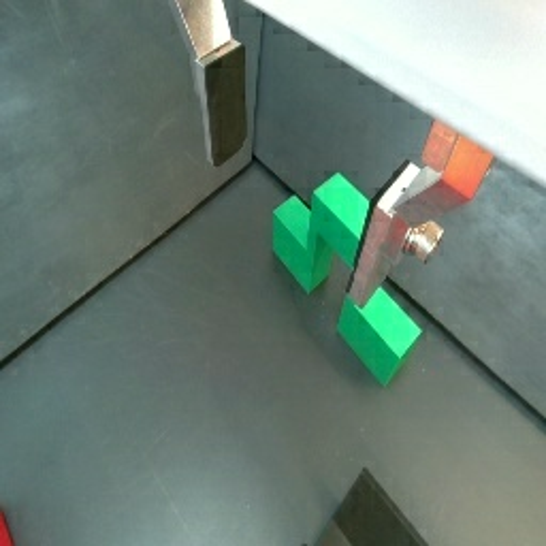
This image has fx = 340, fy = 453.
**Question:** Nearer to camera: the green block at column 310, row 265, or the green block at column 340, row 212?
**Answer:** The green block at column 340, row 212.

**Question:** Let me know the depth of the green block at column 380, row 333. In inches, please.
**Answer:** 11.0 inches.

